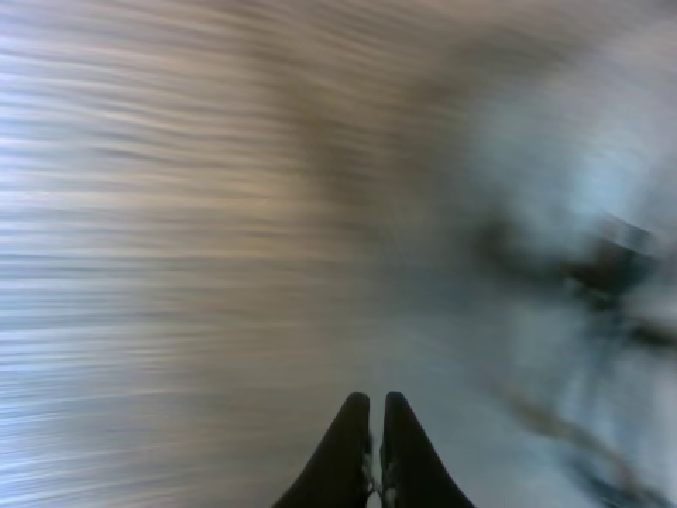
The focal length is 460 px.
1. closer one? the surface at (539, 435) / the surface at (497, 179)
Of the surface at (539, 435) and the surface at (497, 179), the one in front from the camera's view is the surface at (497, 179).
2. What's the depth of the surface at (512, 112) in this frame?
The camera's distance to the surface at (512, 112) comes out to 11.9 centimetres.
3. Can you estimate how far the surface at (291, 117) is from the surface at (586, 65)?
The actual distance between the surface at (586, 65) and the surface at (291, 117) is close to 8.4 centimetres.
4. Check whether the distance from the camera to the surface at (82, 184) is below 6.3 centimetres.
No.
5. Guess how far the surface at (291, 117) is from the lens.
Relative to the camera, the surface at (291, 117) sits at a depth of 10.3 centimetres.
6. Find the distance between the surface at (586, 65) and the camera.
The camera sees the surface at (586, 65) at a depth of 12.1 centimetres.
7. From this vantage point, how far off is the surface at (504, 86)?
The distance from the camera to the surface at (504, 86) is 11.6 centimetres.
8. Distance from the surface at (82, 184) to the surface at (497, 179)?
The distance from the surface at (497, 179) to the surface at (82, 184) is 9.9 centimetres.
